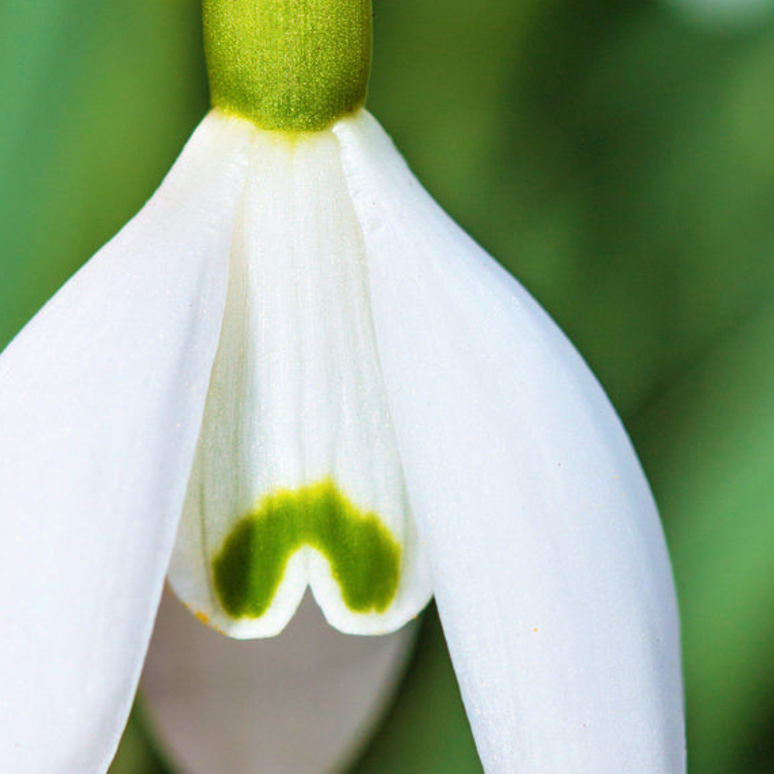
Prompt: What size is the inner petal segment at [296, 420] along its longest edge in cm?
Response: Tip to tip, the inner petal segment at [296, 420] measures about 1.1 centimetres.

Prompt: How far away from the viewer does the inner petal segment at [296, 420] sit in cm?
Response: The inner petal segment at [296, 420] is at a depth of 4.9 centimetres.

